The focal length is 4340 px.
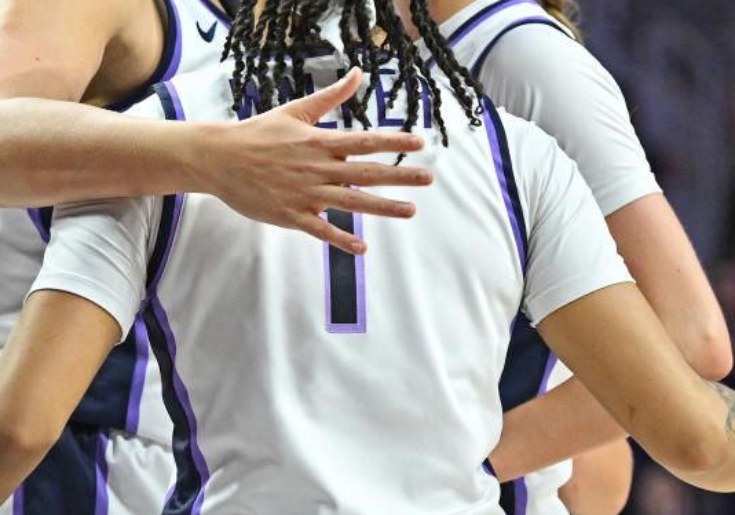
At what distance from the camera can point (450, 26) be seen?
6.31 meters

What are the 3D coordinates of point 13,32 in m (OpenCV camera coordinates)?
(-0.44, -0.28, 5.42)

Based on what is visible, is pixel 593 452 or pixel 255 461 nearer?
pixel 255 461

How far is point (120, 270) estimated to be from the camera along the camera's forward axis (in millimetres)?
4753

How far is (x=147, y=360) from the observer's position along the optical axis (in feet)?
19.8

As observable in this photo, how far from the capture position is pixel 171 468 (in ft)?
19.7

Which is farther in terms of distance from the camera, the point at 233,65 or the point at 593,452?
the point at 593,452

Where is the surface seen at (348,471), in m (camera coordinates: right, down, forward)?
(-0.02, 0.23, 4.66)

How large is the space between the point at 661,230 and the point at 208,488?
1.16m

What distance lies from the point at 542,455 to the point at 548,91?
53 cm

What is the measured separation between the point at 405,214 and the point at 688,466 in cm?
65

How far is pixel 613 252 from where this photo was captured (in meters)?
4.95

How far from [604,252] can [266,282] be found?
0.43 metres

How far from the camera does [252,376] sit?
15.4 feet

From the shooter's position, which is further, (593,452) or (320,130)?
(593,452)

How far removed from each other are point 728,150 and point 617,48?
1885mm

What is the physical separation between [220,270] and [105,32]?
0.93 meters

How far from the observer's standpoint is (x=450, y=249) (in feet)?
15.7

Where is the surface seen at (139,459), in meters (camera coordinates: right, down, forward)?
(-0.32, 0.28, 6.02)

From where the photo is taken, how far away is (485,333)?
4.82 m

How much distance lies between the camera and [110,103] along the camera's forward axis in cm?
576
